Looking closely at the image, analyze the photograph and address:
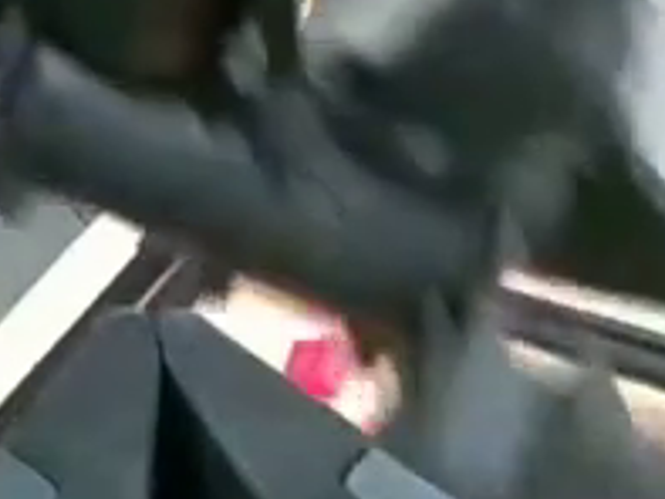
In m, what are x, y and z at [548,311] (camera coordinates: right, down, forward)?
(0.109, 0.032, 0.635)

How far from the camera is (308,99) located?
0.841 ft

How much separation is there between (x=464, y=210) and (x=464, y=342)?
0.098 ft

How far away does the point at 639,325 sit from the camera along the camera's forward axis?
599mm

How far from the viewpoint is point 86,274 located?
87.1 centimetres

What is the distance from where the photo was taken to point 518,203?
274mm

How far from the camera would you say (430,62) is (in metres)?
0.253

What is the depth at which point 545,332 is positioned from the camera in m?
0.624

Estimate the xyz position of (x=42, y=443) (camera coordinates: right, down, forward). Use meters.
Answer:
(-0.020, 0.013, 0.074)

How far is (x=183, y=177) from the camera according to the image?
0.841 feet

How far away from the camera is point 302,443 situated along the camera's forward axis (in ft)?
0.256

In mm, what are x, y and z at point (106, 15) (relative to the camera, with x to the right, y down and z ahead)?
(-49, -51, 233)

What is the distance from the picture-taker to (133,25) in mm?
233
